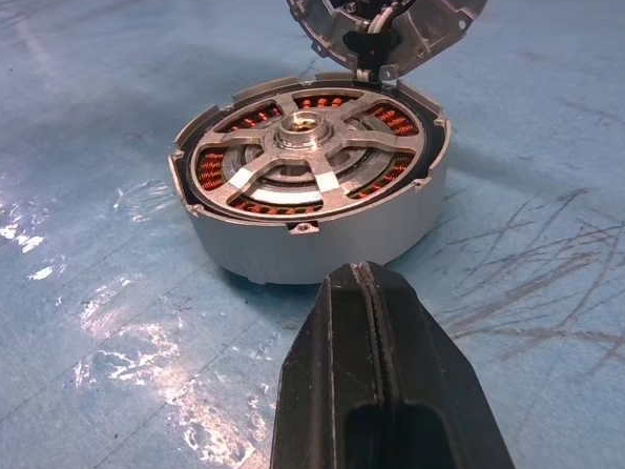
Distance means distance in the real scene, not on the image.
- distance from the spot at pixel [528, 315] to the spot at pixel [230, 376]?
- 3.6 inches
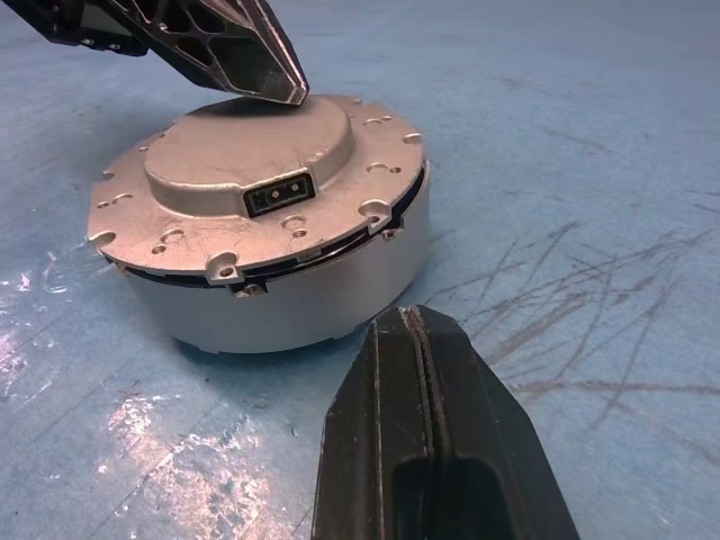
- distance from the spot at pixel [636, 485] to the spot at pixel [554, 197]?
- 4.2 inches
